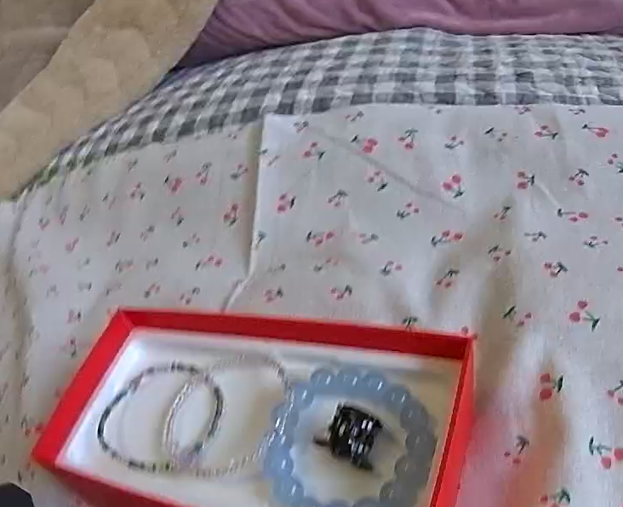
Prompt: point (x=5, y=339) vs point (x=305, y=295), which is further away
Response: Point (x=5, y=339).

Prompt: Is point (x=80, y=217) nearer than 0.6 meters to the camera or not?
Response: Yes.

Prompt: the camera and point (x=444, y=210) more than 0.1 meters apart?
Response: Yes.

Prompt: I'm wondering how far point (x=5, y=339) is from point (x=305, y=295).
Response: 0.25 meters.

Prompt: Would you say point (x=565, y=504) is behind point (x=594, y=8), depth-wise, from the camera's view?
Response: No.

